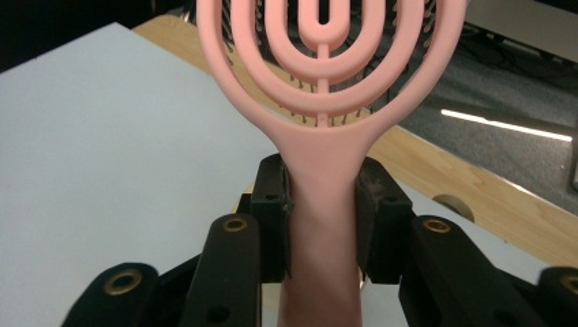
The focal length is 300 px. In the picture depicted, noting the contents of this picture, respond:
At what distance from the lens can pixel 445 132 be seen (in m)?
1.252

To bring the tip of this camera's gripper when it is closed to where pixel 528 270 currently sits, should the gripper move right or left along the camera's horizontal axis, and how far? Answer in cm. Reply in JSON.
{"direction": "right", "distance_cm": 21.7}

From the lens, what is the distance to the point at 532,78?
4.943ft

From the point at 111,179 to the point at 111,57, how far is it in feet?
0.675

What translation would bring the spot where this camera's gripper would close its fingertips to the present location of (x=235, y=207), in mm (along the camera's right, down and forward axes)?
(-61, 35, 178)

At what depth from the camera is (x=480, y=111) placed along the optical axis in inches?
52.93

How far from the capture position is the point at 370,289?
25.6cm

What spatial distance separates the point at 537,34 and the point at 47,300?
1.679 m

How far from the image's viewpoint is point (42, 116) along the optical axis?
0.337 meters

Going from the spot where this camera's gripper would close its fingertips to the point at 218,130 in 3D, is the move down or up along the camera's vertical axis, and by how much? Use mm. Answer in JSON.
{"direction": "up", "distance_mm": 48}

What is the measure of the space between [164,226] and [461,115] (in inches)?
55.32

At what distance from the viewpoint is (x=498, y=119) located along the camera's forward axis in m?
1.319

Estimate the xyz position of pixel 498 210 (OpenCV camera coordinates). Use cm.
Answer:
(24.0, 5.3, 33.5)

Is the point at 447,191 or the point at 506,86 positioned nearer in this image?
the point at 447,191

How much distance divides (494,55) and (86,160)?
196.5cm

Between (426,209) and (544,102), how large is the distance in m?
1.578

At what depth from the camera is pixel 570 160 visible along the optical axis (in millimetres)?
1197

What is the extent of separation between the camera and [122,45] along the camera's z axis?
0.424 metres

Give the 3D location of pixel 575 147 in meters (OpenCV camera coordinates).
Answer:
(1.204, -0.067, 1.229)

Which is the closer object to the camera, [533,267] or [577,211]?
[533,267]

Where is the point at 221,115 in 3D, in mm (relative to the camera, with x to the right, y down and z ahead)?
(-81, -59, 360)

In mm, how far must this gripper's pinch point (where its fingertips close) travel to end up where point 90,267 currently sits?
236

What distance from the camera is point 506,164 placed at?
116.7 cm

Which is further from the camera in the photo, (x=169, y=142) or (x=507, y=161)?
(x=507, y=161)

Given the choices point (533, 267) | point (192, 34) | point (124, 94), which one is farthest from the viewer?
point (192, 34)

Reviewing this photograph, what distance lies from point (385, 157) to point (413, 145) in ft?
0.161

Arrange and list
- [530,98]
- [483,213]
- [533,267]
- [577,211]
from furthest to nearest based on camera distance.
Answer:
[530,98], [577,211], [483,213], [533,267]
